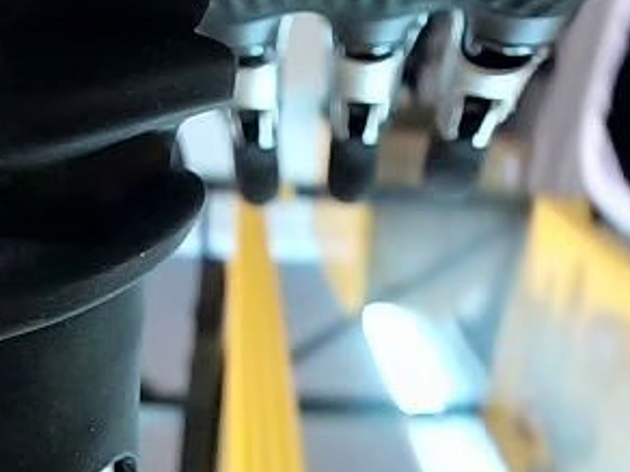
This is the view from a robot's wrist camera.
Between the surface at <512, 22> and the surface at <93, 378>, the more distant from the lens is the surface at <512, 22>.
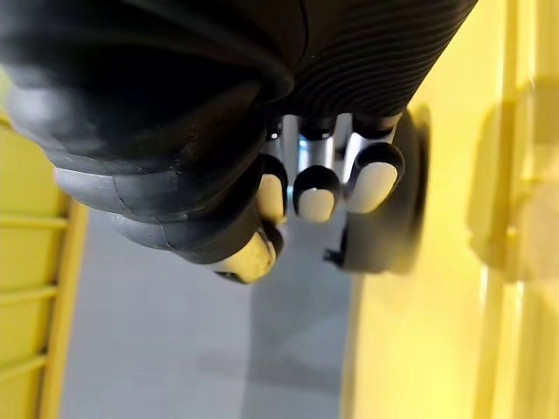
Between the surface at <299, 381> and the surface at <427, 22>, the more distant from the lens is the surface at <299, 381>.
